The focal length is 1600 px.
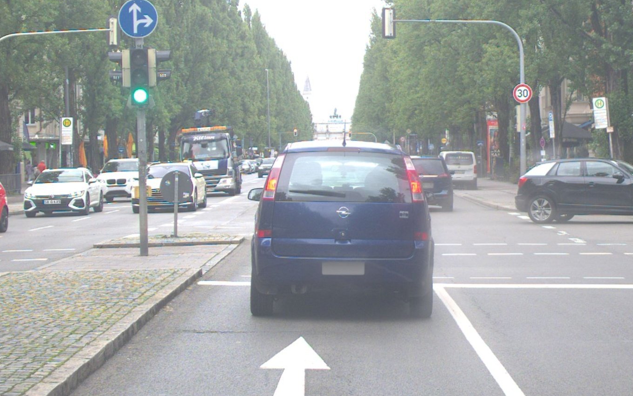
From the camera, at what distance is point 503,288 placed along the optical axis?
59.2ft

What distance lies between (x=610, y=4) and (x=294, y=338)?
4854cm

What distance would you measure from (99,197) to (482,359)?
36.4m

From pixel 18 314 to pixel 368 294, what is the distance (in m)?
3.06

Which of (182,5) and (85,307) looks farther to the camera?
(182,5)

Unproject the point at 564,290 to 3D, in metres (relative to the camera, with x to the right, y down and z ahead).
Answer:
(2.79, 1.03, 17.93)

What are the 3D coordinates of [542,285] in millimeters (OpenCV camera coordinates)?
(2629, 1013, 18517)

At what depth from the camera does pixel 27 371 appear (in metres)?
10.3

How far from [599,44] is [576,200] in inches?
899

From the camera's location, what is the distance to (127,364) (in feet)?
37.3

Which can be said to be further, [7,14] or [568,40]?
[7,14]

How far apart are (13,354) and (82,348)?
19.5 inches

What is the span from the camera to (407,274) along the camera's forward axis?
543 inches

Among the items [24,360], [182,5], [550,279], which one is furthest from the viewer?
[182,5]

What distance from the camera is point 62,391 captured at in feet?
30.8

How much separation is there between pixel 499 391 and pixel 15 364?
3.18m

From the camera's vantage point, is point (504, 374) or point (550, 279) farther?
point (550, 279)

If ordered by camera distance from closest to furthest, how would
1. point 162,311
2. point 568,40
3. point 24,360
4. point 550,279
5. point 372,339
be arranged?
point 24,360, point 372,339, point 162,311, point 550,279, point 568,40

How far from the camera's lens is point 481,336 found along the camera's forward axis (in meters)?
13.3

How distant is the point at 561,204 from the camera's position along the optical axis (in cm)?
3652

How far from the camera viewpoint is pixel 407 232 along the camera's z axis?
45.4ft

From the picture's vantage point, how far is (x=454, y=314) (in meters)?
15.0

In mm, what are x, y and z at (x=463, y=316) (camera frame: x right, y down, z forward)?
(1370, 1092, 14875)
